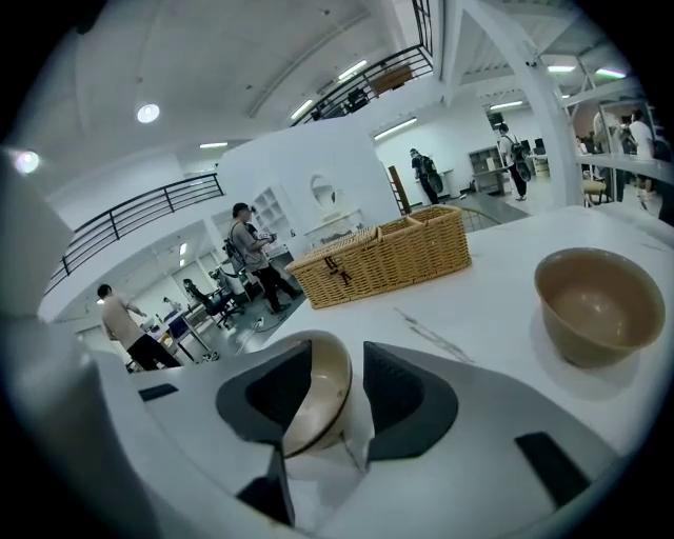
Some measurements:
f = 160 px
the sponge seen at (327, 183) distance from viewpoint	no sponge in view
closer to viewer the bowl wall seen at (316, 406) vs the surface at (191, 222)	the bowl wall seen at (316, 406)
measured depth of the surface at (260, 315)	8.0 feet
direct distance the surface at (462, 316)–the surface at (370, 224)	8.3 feet
